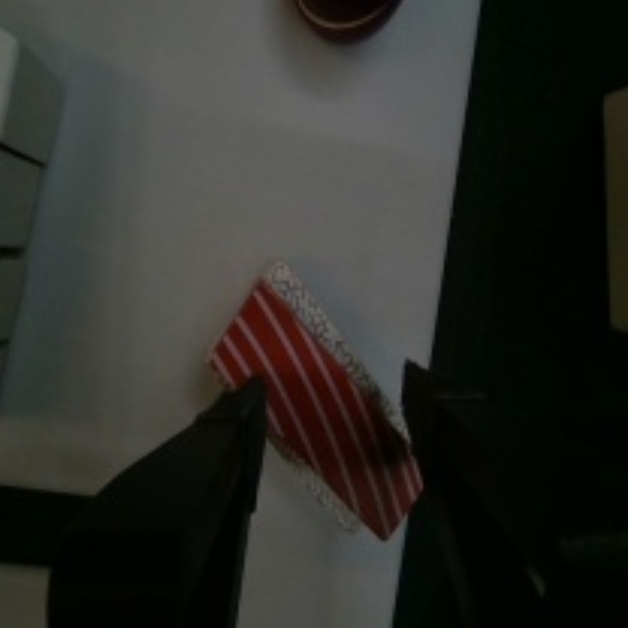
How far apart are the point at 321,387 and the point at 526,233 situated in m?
0.113

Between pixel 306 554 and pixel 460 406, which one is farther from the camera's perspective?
pixel 306 554

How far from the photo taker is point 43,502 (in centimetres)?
16.9

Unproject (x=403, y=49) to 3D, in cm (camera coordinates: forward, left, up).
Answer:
(18.7, -3.5, 7.7)

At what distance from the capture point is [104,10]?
0.164 meters

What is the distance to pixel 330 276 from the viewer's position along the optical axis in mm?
187

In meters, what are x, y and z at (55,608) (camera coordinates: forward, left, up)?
(0.069, 0.038, -0.033)

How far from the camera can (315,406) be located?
0.147m

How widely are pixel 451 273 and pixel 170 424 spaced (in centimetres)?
12.1

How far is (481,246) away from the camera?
0.653 ft

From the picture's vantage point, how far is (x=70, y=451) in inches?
6.71

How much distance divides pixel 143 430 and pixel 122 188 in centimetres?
6.6

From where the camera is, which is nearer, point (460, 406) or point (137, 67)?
point (460, 406)

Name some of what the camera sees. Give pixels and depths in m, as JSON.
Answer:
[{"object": "salmon sushi", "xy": [312, 403], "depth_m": 0.147}, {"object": "white board", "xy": [197, 167], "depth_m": 0.174}, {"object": "dark bench", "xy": [544, 137], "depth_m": 0.202}]

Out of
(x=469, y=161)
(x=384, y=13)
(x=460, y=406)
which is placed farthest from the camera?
(x=469, y=161)

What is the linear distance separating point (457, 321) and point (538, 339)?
0.040 meters

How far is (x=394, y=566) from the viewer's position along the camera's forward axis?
7.89 inches

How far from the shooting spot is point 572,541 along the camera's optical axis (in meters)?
0.071
